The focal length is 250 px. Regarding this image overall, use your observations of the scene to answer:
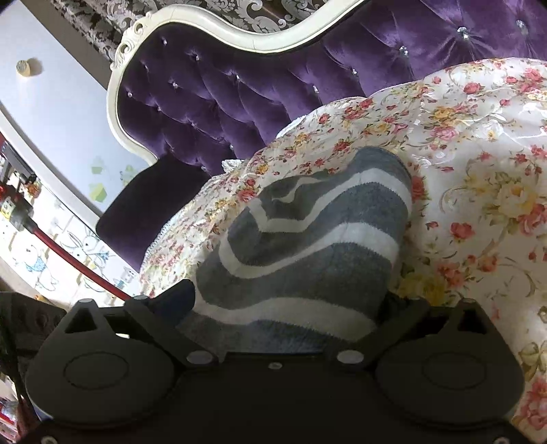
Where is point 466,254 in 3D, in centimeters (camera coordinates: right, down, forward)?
(10.2, 1.7, 10.9)

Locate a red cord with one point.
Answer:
[68, 256]

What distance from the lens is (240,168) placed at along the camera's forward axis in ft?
1.666

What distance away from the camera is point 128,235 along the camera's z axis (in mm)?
616

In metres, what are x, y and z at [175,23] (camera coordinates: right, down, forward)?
(-0.247, -0.492, 0.446)

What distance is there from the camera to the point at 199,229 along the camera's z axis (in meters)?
0.426

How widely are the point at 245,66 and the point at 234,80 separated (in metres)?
0.047

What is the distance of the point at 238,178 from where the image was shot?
1.587 feet

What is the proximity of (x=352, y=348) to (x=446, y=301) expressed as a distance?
0.256 feet

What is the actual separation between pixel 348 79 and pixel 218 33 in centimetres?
32.3

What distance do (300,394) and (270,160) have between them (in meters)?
0.405

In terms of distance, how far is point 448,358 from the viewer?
47 mm

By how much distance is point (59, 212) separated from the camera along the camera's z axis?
36.56 inches

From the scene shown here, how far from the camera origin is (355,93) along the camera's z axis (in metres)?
0.359

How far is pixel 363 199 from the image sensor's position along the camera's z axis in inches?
4.89

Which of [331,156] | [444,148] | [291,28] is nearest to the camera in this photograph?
[444,148]

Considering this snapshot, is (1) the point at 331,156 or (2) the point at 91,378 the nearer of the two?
(2) the point at 91,378

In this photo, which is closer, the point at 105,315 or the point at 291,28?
the point at 105,315
